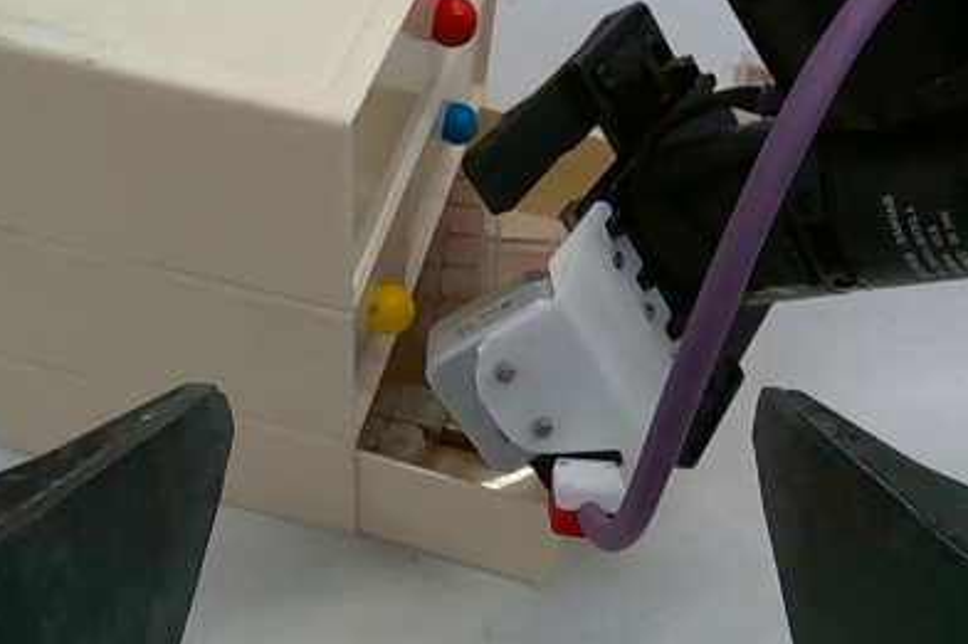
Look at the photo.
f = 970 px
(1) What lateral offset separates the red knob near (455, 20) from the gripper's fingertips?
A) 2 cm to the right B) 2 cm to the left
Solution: B
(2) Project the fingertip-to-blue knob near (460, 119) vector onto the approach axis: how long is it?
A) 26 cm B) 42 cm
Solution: A
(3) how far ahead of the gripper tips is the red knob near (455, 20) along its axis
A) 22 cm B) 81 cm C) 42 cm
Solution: A
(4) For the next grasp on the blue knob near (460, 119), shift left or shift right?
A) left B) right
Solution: A
